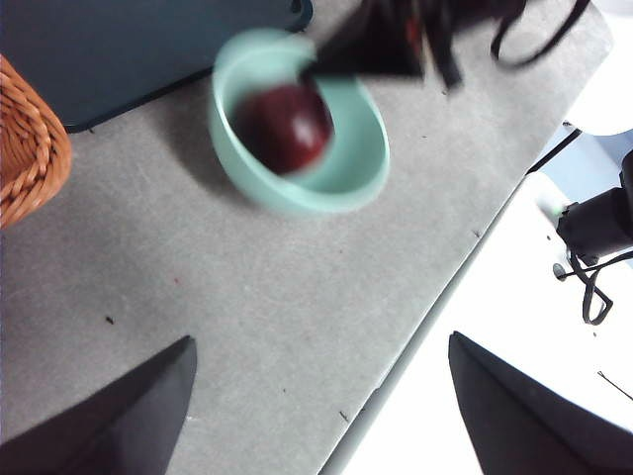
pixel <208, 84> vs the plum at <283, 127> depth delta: 0.055m
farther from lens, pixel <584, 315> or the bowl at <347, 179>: pixel <584, 315>
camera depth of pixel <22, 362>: 0.230m
